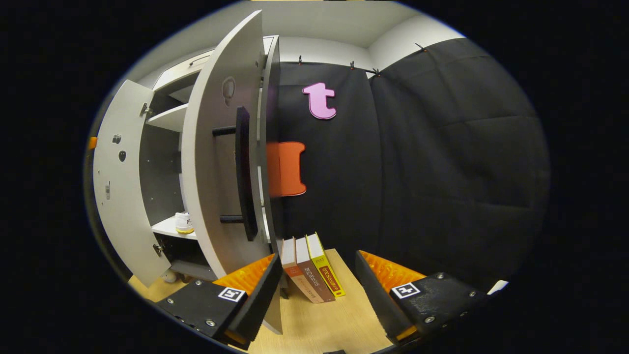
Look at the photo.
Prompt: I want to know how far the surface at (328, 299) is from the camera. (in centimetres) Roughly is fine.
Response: 39 centimetres

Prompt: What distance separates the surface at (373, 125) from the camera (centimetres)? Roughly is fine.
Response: 86 centimetres

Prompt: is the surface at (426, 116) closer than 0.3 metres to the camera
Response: no

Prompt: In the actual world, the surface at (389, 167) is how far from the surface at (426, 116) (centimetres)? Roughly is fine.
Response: 40 centimetres

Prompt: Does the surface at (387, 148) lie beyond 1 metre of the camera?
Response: no

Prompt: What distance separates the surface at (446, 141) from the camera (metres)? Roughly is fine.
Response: 0.49 metres

